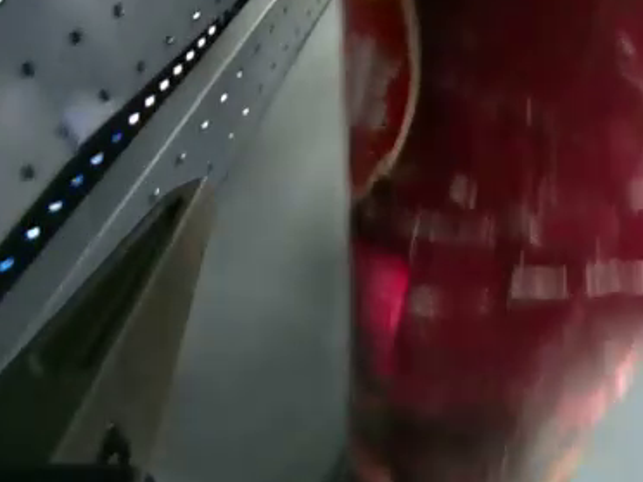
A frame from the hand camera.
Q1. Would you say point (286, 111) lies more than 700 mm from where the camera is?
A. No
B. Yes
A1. A

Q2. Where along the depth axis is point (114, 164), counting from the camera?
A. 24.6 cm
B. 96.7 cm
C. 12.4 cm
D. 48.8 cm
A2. A

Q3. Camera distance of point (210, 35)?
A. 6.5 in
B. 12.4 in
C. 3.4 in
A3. B

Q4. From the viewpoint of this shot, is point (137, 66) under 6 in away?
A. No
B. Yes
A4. A

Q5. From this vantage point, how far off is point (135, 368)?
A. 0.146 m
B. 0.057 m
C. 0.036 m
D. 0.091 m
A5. D

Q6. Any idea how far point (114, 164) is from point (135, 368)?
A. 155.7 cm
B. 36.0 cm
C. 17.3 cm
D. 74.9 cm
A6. C

